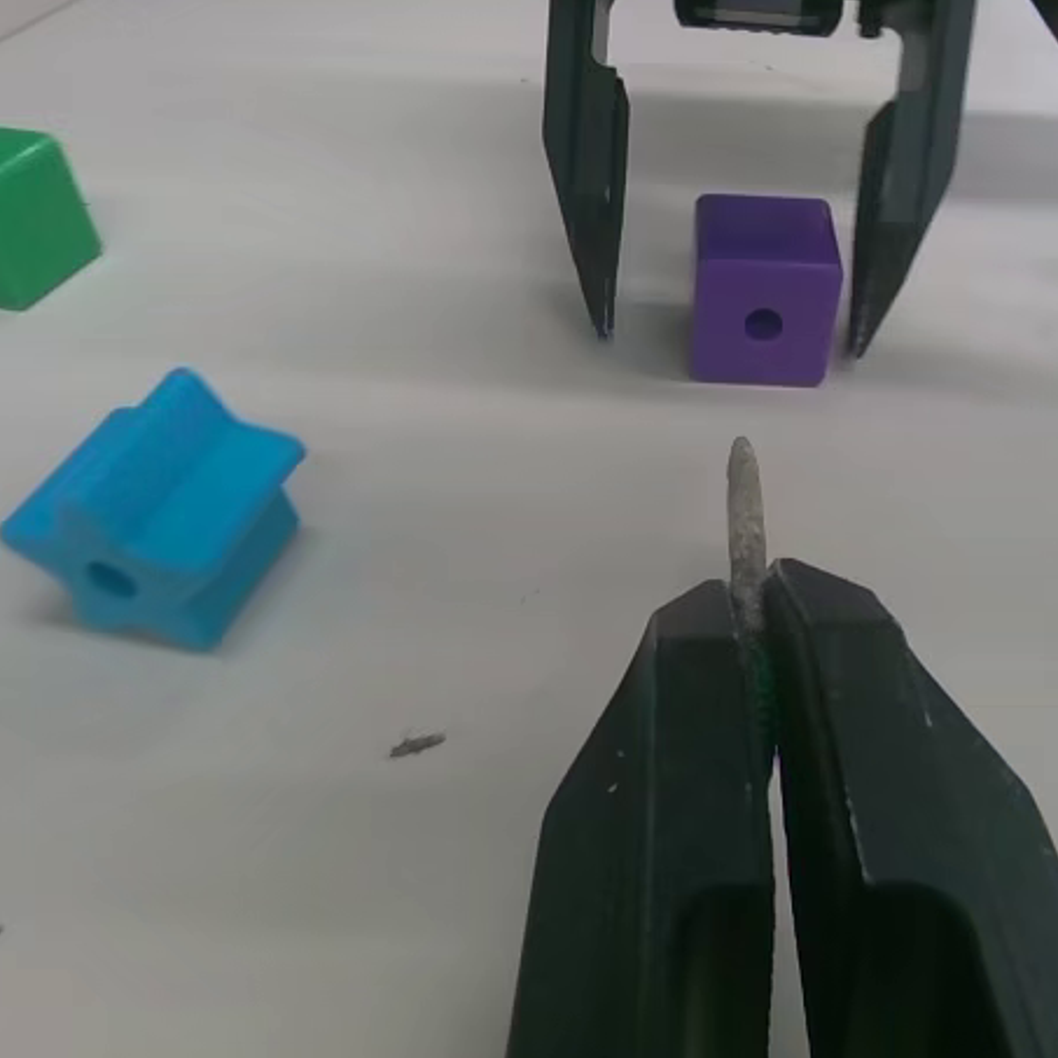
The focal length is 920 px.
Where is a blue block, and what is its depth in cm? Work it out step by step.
Location: (164, 519)
Endpoints: (80, 614), (257, 428)
Size in the image = sqrt((257 - 80)^2 + (614 - 428)^2) = 257 px
Actual size ≈ 3.5 cm
Distance = focal length * actual size / size in the image = 920 * 3.5 / 257 = 12.5 cm
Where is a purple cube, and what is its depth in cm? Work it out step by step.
Location: (767, 251)
Endpoints: (764, 385), (771, 198)
Size in the image = sqrt((771 - 764)^2 + (385 - 198)^2) = 187 px
Actual size ≈ 3.8 cm
Distance = focal length * actual size / size in the image = 920 * 3.8 / 187 = 18.7 cm
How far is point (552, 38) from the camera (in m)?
0.172
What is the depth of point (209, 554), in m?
0.119
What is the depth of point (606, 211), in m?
0.175
